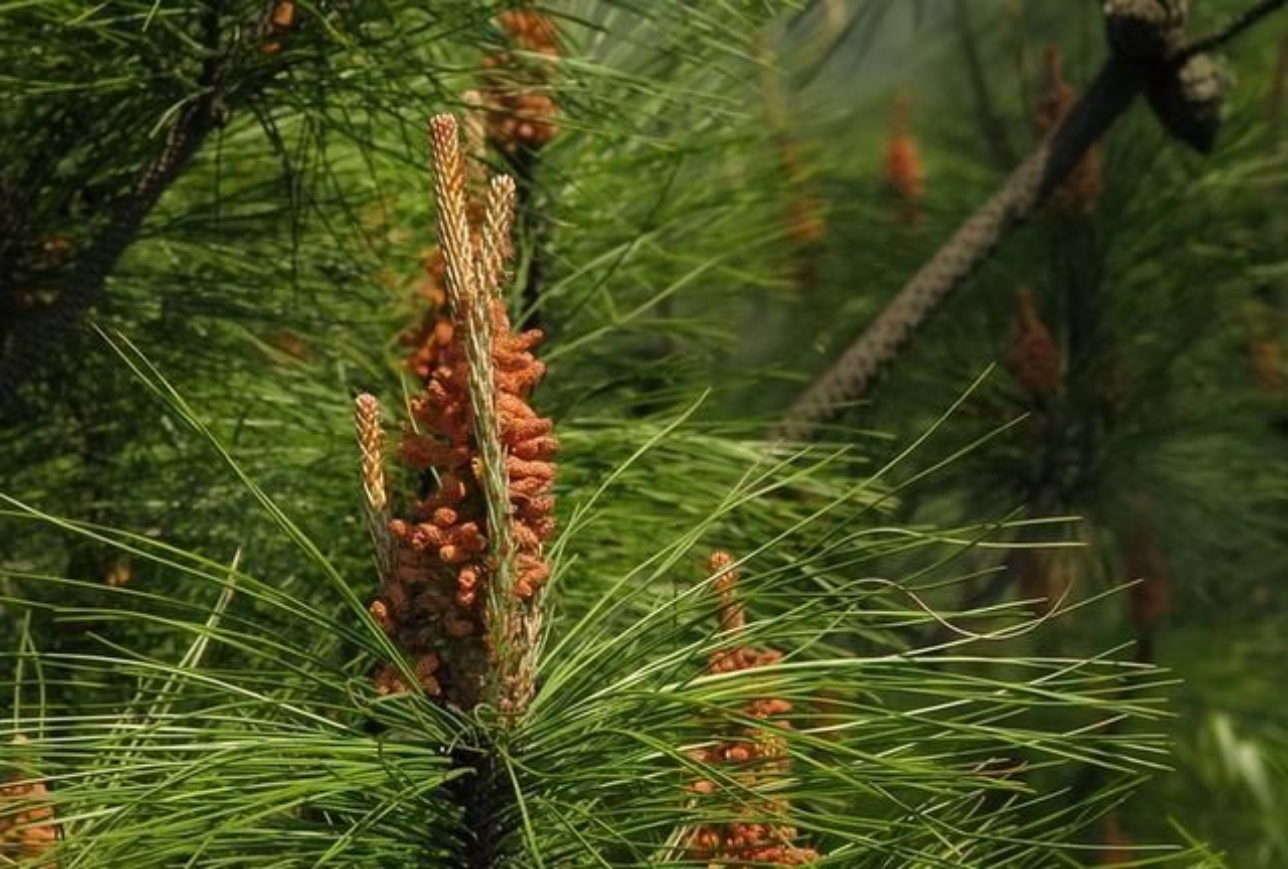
the brown pollen cone at pixel (459, 467) measured width (inches): 1.5
true width of the brown branch at pixel (964, 252) (inches): 0.6
sensor-to-brown pollen cone at pixel (459, 467) distance (inches): 42.2
